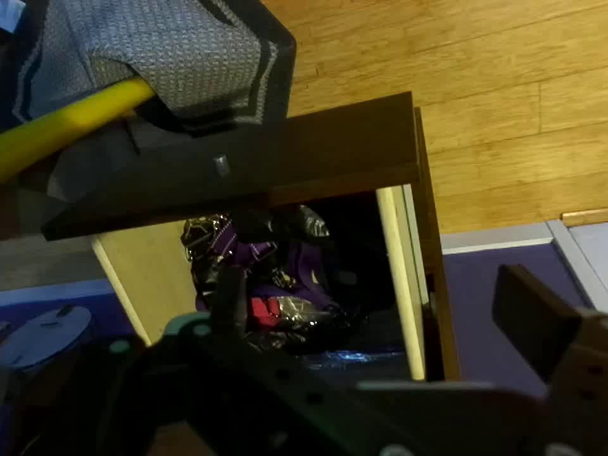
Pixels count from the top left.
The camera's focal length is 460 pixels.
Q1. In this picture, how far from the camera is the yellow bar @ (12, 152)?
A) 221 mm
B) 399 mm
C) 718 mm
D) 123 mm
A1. C

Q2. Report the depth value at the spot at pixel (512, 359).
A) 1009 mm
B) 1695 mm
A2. A

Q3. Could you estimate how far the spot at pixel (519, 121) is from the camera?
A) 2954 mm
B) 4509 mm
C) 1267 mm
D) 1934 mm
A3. C

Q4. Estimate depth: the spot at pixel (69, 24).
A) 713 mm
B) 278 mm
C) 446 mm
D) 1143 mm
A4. D

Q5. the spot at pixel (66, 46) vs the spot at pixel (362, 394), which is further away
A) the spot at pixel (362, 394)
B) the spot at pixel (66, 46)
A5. B

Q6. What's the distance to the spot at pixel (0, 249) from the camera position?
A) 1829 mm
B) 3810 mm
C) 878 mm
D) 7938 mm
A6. A

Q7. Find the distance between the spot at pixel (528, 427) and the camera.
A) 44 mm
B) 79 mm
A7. B

